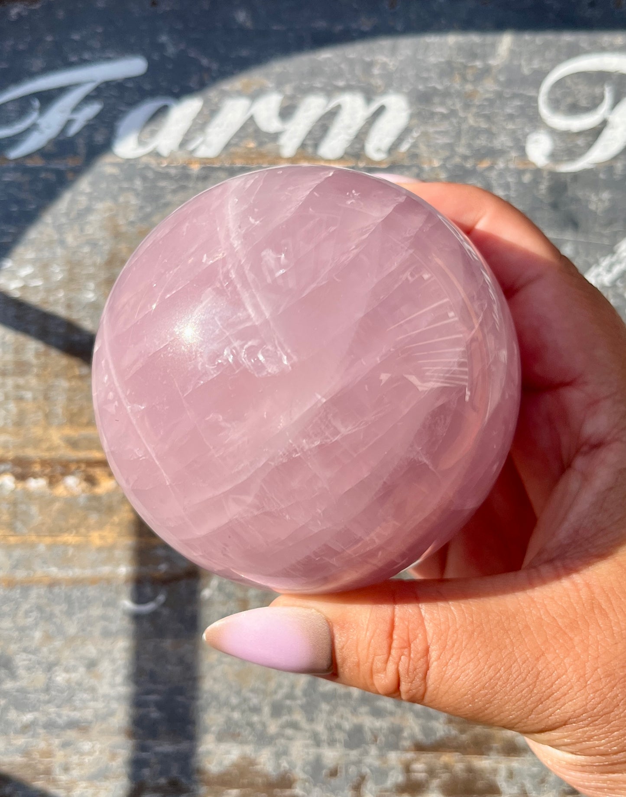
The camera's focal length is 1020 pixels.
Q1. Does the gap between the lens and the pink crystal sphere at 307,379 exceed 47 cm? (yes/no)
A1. No.

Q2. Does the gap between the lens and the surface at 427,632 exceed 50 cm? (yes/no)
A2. No.

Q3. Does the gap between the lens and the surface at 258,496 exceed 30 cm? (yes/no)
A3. No.

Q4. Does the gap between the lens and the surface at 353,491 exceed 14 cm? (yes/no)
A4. Yes.

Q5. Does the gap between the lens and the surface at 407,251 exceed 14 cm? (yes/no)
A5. Yes.

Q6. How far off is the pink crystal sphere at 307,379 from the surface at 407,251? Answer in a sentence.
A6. The surface at 407,251 and the pink crystal sphere at 307,379 are 1.4 in apart.

